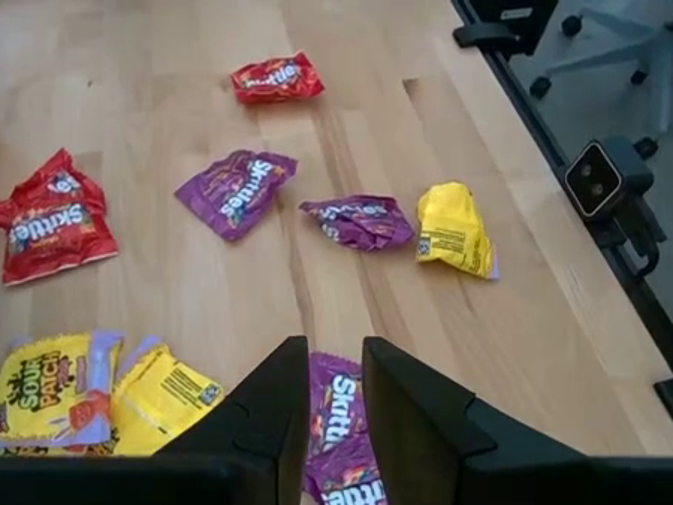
Query: Measure the width of the purple packet at pixel x=228, y=193 from the image.
Result: Just about 0.078 m.
Query: Work out how far the yellow packet at pixel x=453, y=239 is from the camera's viewpoint.
Result: Somewhere near 0.341 m.
Query: If you stretched a string from the yellow packet at pixel x=453, y=239 straight to the purple packet at pixel x=228, y=193, how long would it be?
Result: About 0.175 m apart.
Query: What's the z-distance of the purple packet at pixel x=228, y=193 from the camera?
Result: 0.384 m from the camera.
